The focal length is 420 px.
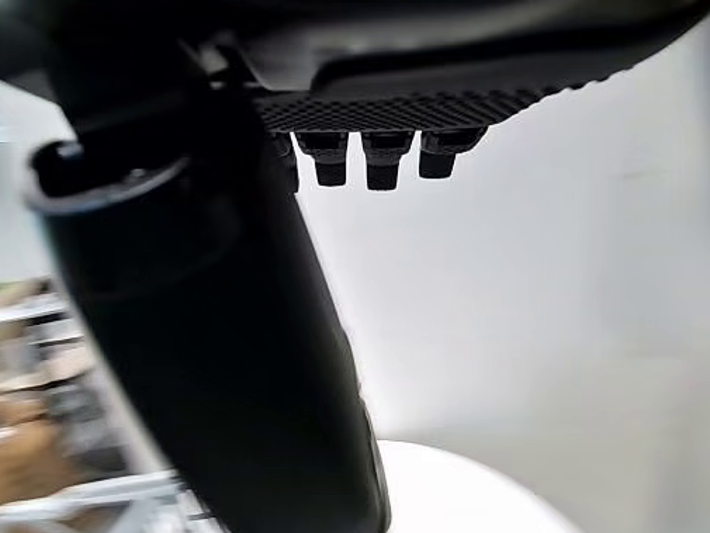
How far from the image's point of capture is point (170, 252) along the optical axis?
0.057 meters

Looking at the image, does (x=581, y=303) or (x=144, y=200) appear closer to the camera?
(x=144, y=200)

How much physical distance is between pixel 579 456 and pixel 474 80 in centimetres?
84.1

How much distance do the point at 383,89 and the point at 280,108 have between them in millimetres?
19

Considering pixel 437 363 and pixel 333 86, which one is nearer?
pixel 333 86

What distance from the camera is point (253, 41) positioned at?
0.176 ft

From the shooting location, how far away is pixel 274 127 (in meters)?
0.083

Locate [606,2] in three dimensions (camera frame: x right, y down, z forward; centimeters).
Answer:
(3.1, -3.3, 5.2)

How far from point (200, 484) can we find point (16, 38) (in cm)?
7.2

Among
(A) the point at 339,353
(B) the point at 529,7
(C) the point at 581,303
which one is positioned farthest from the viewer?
(C) the point at 581,303

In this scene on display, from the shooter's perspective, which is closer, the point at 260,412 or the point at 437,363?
the point at 260,412

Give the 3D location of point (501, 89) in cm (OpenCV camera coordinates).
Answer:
(2.3, -2.8, 6.7)

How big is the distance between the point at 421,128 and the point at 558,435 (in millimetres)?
789

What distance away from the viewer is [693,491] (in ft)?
2.329

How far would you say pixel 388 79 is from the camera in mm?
62

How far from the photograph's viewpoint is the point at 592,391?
2.312ft

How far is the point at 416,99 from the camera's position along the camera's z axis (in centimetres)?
7.1

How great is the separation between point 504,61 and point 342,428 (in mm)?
67

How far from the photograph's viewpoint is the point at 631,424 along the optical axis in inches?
27.72

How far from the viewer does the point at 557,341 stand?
69.8cm

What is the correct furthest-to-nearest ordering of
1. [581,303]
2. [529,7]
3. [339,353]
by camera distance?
1. [581,303]
2. [339,353]
3. [529,7]

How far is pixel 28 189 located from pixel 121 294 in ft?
0.058

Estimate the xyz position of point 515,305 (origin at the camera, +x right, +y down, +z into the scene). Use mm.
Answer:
(265, 64, 699)
